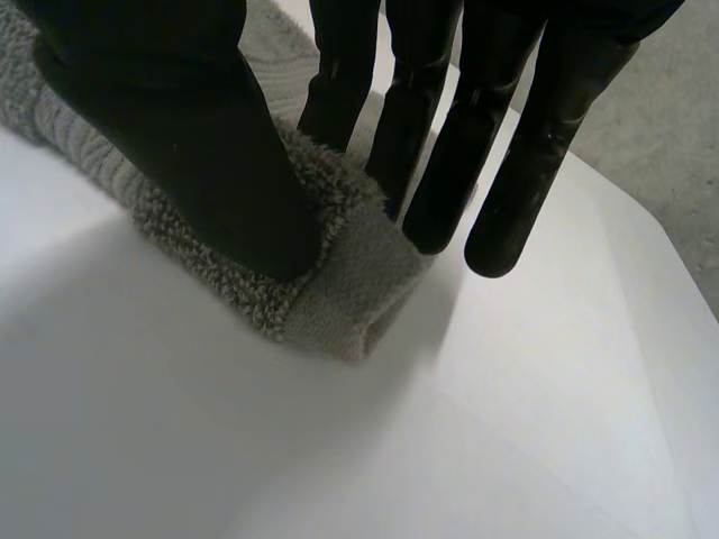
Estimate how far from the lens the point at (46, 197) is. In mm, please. 104 mm, roughly.
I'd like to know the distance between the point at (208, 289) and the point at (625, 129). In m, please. About 0.604 m.
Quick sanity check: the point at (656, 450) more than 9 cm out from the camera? yes
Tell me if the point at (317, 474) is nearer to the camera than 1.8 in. no
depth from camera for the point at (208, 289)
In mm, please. The camera is 111 mm from the point at (208, 289).
